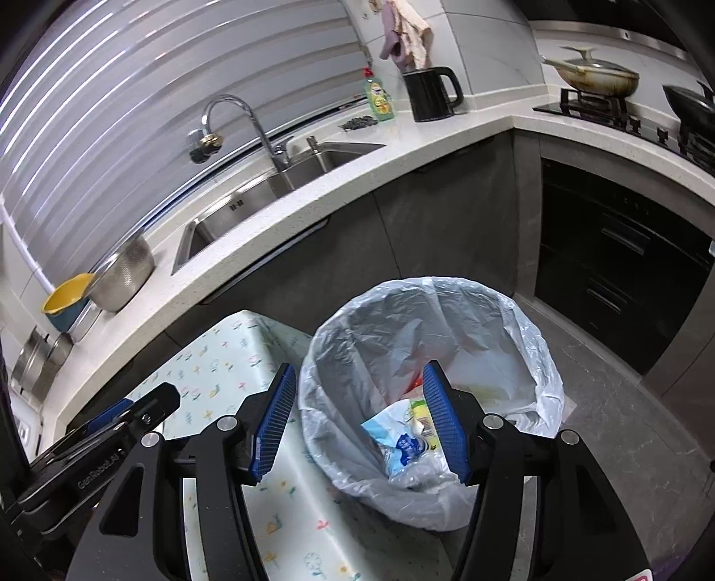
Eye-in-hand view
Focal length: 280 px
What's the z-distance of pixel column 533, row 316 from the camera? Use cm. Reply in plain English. Approximately 100.5 cm.
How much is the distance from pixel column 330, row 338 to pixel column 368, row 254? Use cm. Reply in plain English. It comes to 33.0 cm.
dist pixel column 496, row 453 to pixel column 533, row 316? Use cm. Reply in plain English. Approximately 117.4 cm.
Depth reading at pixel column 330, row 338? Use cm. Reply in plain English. I'd estimate 31.0 cm.
